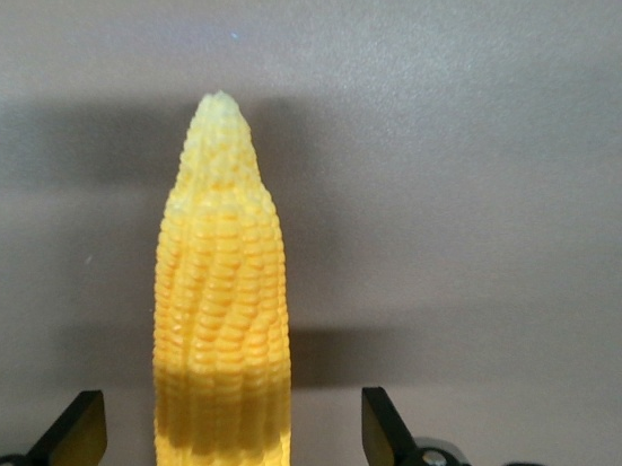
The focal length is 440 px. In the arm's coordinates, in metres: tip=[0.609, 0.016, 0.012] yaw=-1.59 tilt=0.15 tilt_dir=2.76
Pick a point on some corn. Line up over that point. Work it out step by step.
Corn: at (221, 360)
Where the gripper would land: (234, 394)
Error right in the picture ~ -0.001 m
Error up in the picture ~ 0.031 m
Picture right, in the arm's axes = (cos(yaw), sin(yaw)) = (cos(-1.59), sin(-1.59)) = (-0.019, -1.000)
Picture up, in the arm's axes = (-sin(yaw), cos(yaw)) = (1.000, -0.019)
Move = error right * picture right + error up * picture up = -0.001 * (-0.019, -1.000) + 0.031 * (1.000, -0.019) = (0.031, 0.000) m
Goal = tip + move = (0.609, 0.016) + (0.031, 0.000) = (0.640, 0.016) m
Length of the move = sqrt(0.031**2 + 0.000**2) = 0.031 m
Already lined up (within 0.02 m)? 0.031 >= 0.02, so no
